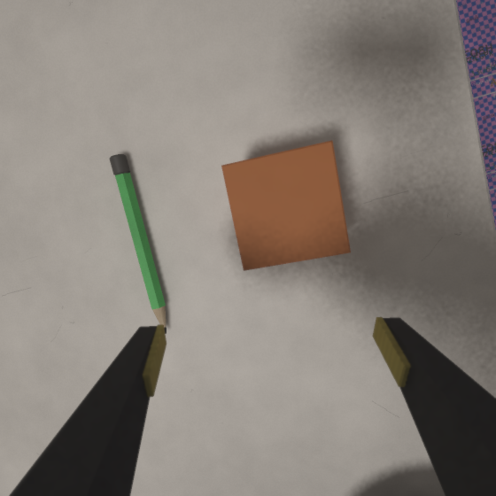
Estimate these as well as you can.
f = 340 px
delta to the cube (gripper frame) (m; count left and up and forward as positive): [-0.011, +0.030, +0.044]
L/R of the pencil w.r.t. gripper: left
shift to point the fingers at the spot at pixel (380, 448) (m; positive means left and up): [-0.075, -0.127]
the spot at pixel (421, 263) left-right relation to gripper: right
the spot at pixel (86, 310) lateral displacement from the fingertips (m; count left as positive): +0.111
